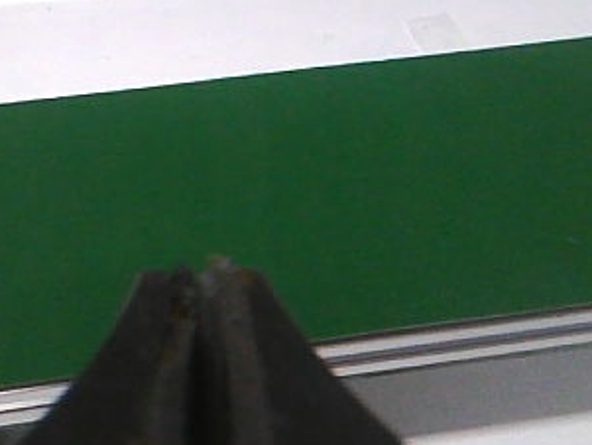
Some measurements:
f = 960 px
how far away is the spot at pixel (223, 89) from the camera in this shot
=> 44.2 cm
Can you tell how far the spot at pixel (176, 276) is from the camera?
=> 11.3 cm
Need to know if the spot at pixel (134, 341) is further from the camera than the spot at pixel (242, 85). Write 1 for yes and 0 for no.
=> 0
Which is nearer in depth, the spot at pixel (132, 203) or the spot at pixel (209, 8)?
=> the spot at pixel (132, 203)
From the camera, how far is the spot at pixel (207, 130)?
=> 42.3 cm
